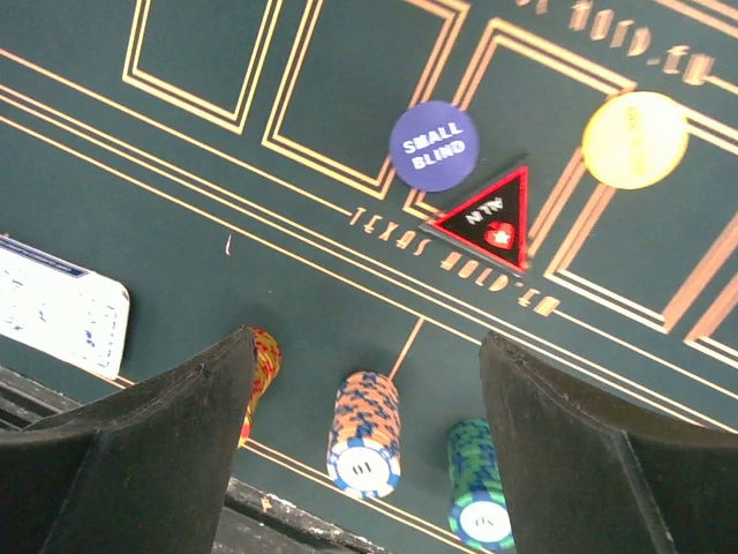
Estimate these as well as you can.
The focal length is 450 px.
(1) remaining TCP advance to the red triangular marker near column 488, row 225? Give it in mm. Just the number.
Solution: 106
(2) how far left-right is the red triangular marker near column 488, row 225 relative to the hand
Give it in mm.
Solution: 68 right
